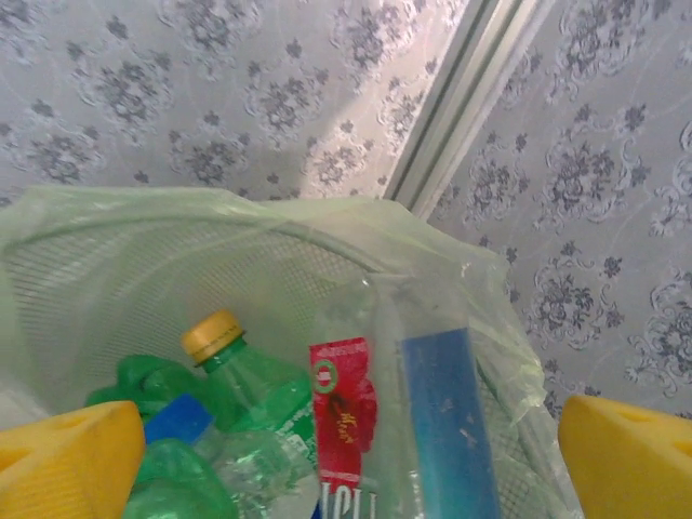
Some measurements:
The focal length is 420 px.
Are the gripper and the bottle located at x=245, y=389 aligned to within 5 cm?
No
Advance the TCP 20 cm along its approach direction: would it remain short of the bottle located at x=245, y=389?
No
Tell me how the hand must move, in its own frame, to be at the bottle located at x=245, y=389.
Left: 5.3 cm, down: 8.1 cm, forward: 9.9 cm
